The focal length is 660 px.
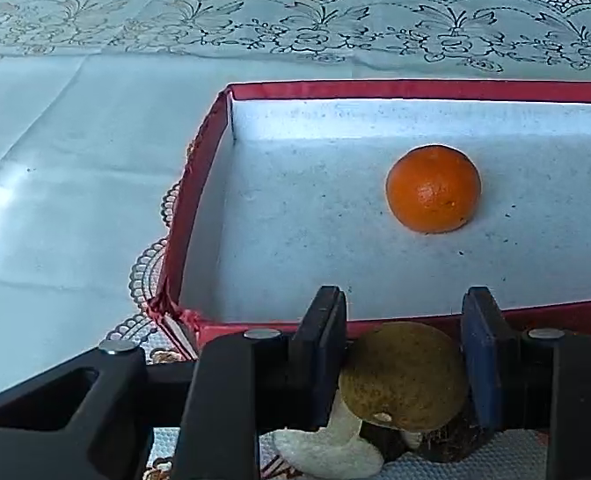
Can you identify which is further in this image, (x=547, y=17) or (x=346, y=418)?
(x=547, y=17)

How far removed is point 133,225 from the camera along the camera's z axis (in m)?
0.312

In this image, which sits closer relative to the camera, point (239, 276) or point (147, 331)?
point (147, 331)

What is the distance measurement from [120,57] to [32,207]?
0.203m

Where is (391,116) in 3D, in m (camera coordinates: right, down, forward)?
(0.055, -0.071, 0.374)

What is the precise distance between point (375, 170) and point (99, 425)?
11.25 inches

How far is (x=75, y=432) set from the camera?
76mm

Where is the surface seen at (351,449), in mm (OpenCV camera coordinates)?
(15, 61, 185)

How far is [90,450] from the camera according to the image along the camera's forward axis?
0.241ft

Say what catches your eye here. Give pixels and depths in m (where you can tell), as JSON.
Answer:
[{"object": "brown-yellow round fruit", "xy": [406, 374], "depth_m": 0.137}, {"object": "white peel", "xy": [331, 448], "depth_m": 0.184}, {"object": "tangerine", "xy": [433, 189], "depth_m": 0.286}, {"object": "red-rimmed white tray", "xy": [516, 316]}]

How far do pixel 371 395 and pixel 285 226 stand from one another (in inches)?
7.04

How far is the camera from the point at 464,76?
456mm

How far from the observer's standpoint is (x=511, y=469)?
0.654 ft

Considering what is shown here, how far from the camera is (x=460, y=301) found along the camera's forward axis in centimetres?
26.6

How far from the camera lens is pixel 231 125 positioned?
1.214 feet

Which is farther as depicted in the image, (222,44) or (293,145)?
(222,44)

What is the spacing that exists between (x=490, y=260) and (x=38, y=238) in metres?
0.212

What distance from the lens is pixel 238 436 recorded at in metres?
0.078
